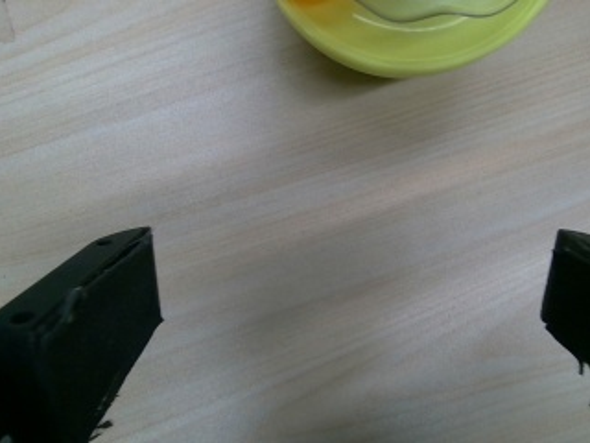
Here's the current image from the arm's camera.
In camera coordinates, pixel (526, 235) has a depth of 142 millimeters.
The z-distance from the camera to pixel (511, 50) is 146 millimeters.
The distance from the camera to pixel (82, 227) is 143 millimeters.
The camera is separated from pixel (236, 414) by 138 millimeters.
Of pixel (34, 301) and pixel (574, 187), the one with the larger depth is pixel (574, 187).
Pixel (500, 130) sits 144 millimeters from the camera.
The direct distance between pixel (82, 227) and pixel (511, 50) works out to 170 millimeters.
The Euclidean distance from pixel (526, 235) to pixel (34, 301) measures 148 millimeters.
